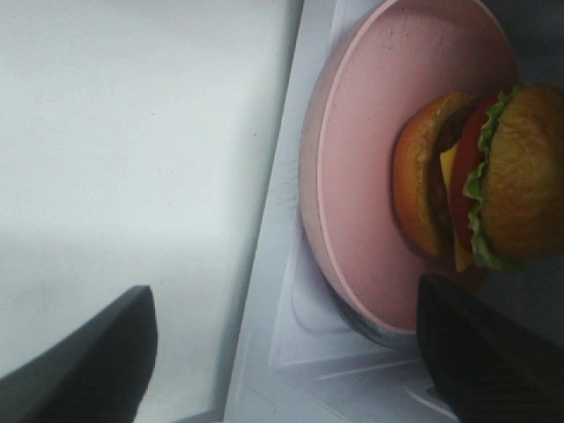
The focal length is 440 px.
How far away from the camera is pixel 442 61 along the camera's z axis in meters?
0.30

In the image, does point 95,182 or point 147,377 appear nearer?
point 147,377

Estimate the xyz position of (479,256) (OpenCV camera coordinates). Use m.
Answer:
(0.111, 0.035, 0.248)

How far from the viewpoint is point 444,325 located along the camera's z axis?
10.6 cm

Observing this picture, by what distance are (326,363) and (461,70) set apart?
215mm

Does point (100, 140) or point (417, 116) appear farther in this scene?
point (417, 116)

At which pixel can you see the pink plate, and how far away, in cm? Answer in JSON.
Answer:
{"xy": [370, 159], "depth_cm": 27.6}

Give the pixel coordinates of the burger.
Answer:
(493,176)

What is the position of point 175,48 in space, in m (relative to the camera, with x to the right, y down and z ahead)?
(-0.057, -0.078, 0.238)

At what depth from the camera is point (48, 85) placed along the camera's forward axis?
202 mm

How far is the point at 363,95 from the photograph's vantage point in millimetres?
266

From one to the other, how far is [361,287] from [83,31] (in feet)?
0.66

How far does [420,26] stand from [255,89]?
11.0 cm

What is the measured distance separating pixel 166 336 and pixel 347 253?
0.378 feet

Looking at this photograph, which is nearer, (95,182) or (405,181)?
(95,182)

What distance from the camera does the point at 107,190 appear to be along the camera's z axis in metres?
0.22

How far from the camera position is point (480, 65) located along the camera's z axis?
0.31m

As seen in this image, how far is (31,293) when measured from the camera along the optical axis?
0.21 m

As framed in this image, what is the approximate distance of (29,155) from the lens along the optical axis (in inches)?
7.87
